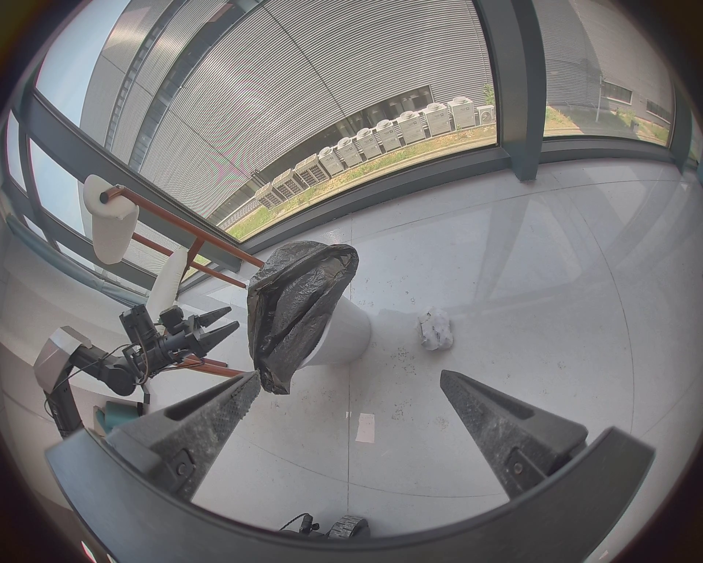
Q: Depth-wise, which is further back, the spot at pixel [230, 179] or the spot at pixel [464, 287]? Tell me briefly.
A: The spot at pixel [230, 179].
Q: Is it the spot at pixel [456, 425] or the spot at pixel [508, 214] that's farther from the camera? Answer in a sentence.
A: The spot at pixel [508, 214] sits farther back.
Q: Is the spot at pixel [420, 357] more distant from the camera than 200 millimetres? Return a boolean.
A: true
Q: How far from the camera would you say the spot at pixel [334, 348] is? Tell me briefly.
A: Roughly 370 millimetres from the viewpoint.
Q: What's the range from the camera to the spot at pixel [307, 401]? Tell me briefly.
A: Roughly 541 millimetres from the viewpoint.
